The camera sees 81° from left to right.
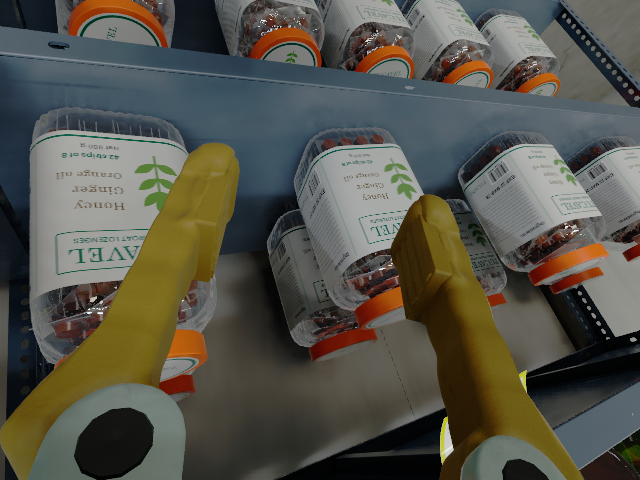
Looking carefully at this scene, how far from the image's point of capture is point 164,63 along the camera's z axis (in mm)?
342

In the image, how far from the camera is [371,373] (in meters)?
0.772

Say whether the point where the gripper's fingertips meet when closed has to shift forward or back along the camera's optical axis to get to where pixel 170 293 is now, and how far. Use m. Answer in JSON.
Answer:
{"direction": "back", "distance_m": 0.058}

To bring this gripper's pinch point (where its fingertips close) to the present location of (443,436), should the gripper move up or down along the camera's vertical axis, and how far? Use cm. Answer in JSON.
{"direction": "down", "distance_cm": 14.3}

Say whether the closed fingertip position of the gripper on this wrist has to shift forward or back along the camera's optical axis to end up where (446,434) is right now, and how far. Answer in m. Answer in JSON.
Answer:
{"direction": "forward", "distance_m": 0.116}

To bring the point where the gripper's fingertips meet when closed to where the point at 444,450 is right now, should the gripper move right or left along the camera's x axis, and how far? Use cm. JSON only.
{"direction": "right", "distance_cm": 8.4}

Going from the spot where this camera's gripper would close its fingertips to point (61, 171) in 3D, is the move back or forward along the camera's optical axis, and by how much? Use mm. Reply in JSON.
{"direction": "forward", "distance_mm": 164}

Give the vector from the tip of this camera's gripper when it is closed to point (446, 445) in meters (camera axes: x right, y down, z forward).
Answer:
(0.085, 0.151, 0.117)

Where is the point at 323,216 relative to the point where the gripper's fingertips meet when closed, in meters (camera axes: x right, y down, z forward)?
(0.004, -0.017, 0.322)

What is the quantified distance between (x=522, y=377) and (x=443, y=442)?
9.3 centimetres

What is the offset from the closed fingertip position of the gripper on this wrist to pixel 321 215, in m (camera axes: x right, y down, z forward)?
(0.002, -0.019, 0.327)

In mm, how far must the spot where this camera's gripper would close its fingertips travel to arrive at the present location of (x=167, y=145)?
278

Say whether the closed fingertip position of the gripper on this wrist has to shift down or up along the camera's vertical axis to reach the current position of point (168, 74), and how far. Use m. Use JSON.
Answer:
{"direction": "up", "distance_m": 0.141}

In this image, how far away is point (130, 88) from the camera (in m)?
0.344

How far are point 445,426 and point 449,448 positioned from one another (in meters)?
0.019

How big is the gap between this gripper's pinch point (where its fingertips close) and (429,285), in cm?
4.8

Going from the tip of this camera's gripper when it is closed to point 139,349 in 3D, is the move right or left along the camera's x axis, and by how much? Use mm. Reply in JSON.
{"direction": "left", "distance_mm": 32}

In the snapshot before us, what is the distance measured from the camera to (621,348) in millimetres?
934

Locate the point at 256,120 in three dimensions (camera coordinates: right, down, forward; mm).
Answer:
(-73, -137, 429)
